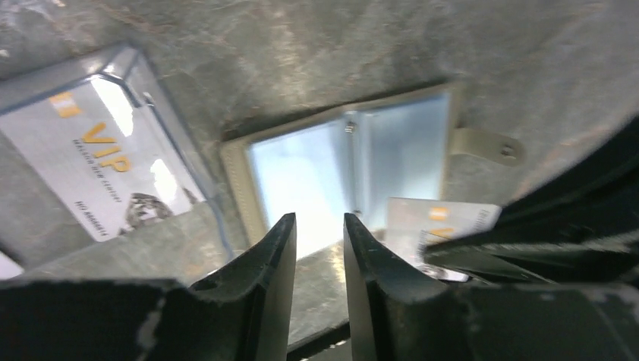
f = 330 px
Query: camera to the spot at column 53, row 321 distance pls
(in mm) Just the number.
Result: 31
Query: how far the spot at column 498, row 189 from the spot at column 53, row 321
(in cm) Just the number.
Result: 33.0
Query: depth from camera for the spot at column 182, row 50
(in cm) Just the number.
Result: 15.7
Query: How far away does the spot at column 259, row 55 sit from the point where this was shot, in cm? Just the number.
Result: 17.0
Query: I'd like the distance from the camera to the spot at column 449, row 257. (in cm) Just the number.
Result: 18.5
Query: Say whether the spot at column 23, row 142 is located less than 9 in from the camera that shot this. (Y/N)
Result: Y
